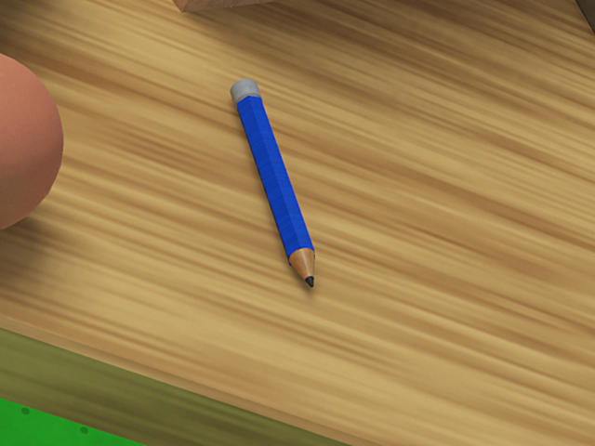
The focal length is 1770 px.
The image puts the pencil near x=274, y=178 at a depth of 54.3 cm.
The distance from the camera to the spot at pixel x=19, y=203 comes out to 45.9 cm.
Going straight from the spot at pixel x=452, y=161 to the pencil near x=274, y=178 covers 8.6 cm.
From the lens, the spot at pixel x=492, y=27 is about 67.9 cm away.
